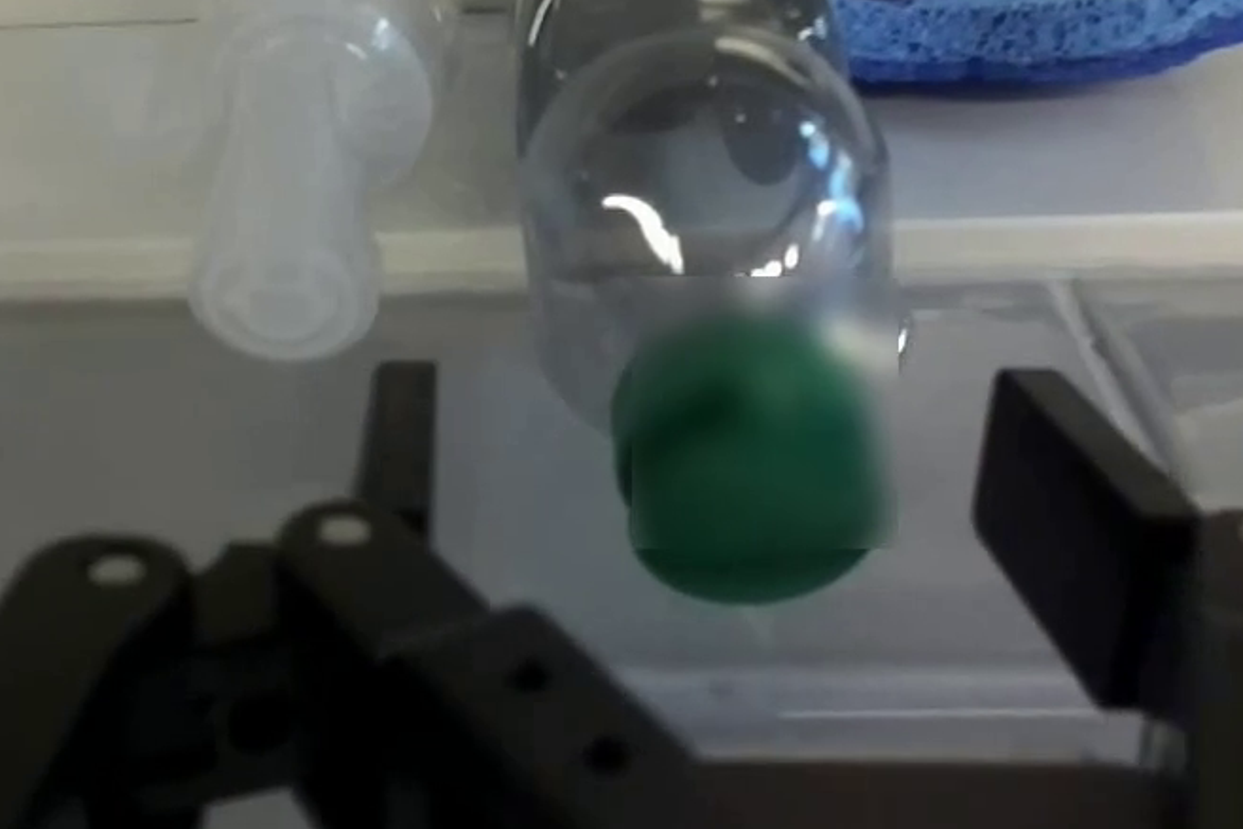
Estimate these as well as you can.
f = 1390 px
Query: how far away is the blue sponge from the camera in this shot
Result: 29.1 centimetres
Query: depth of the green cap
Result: 15.6 centimetres
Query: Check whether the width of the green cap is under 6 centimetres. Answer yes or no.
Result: yes
